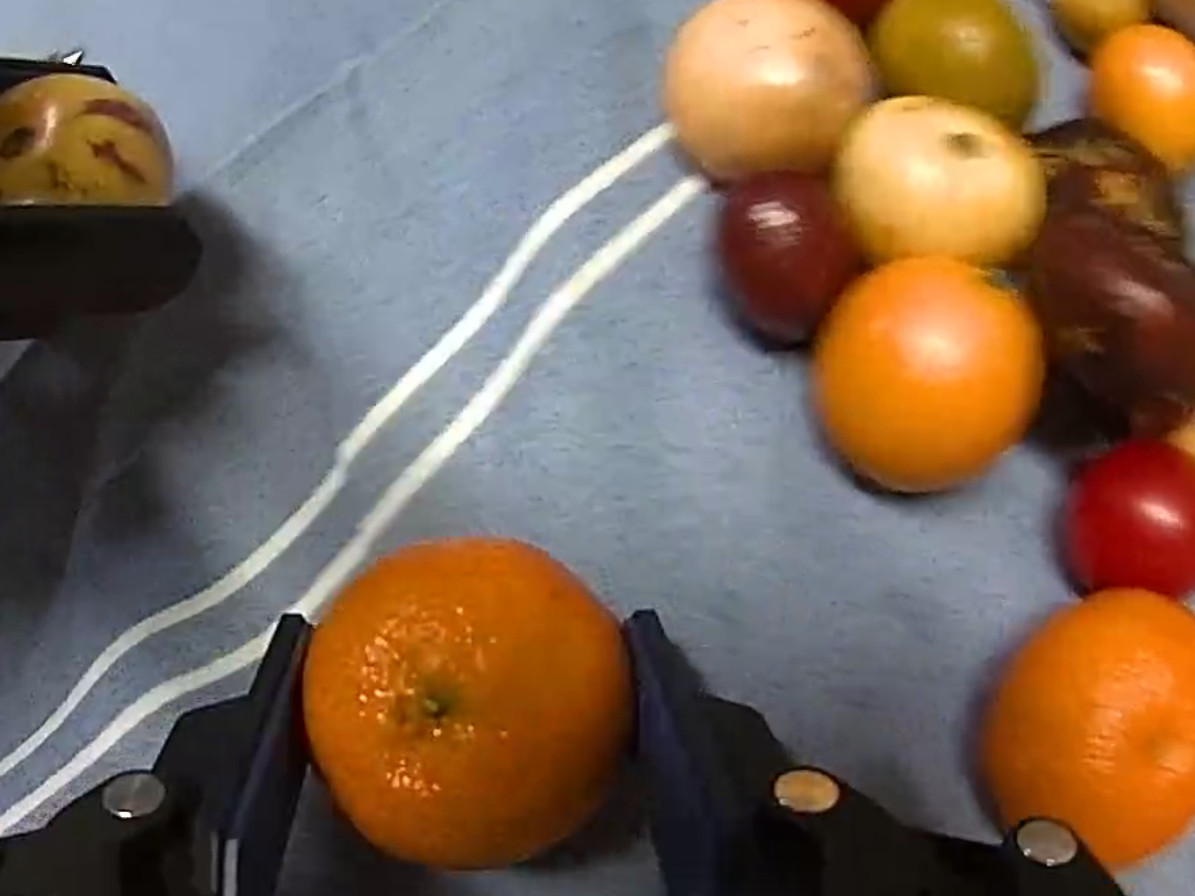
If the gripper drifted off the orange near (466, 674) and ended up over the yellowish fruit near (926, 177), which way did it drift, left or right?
right
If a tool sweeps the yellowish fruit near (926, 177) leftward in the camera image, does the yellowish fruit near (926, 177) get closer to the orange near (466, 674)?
yes
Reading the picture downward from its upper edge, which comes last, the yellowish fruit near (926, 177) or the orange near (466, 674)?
the orange
